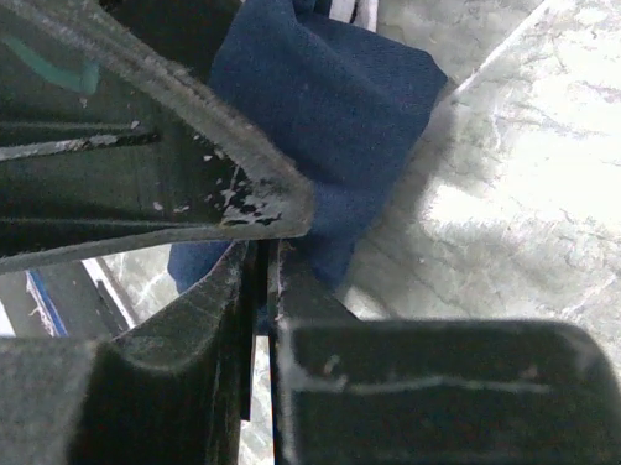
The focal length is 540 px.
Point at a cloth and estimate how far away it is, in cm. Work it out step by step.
Location: (337, 89)
Edge pixels: (234, 21), (393, 186)
Size in the image = √((393 − 234)² + (186 − 21)²) = 229 px
Actual size ≈ 5.6 cm
Depth = focal length × actual size / size in the image = 540 × 5.6 / 229 = 13.2 cm
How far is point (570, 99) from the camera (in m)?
0.112
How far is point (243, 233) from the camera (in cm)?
10.9
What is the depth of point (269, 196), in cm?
10.5
